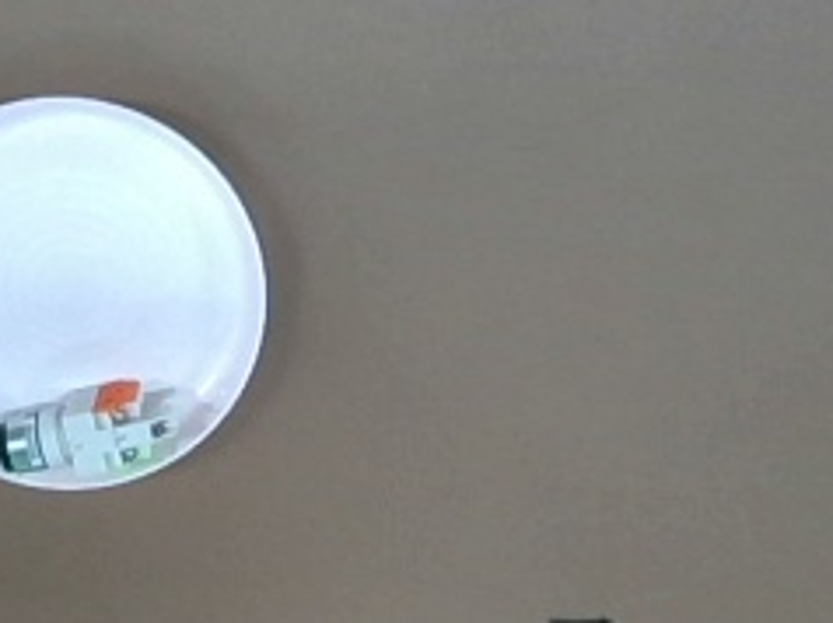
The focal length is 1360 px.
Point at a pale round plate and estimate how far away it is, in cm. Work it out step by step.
Position in the image: (57, 253)
Endpoints: (64, 99), (64, 488)
Size in the image = 488 - 99 = 389 px
Real size ~ 17.8 cm
Distance from the camera = focal length * real size / size in the image = 1360 * 17.8 / 389 = 62.2 cm
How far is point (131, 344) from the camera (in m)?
0.634
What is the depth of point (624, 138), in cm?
61.8
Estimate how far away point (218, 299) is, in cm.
62.7
